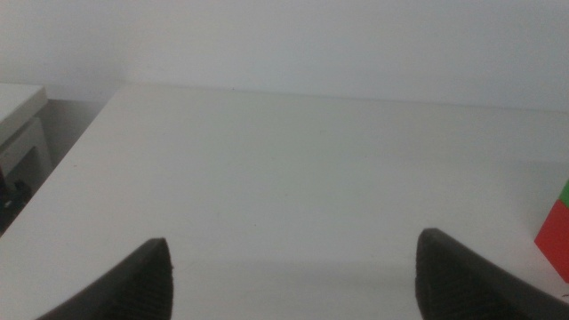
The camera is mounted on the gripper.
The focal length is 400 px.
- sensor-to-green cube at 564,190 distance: 336 mm
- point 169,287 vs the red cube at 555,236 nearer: point 169,287
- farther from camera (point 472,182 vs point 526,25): point 526,25
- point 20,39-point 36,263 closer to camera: point 36,263
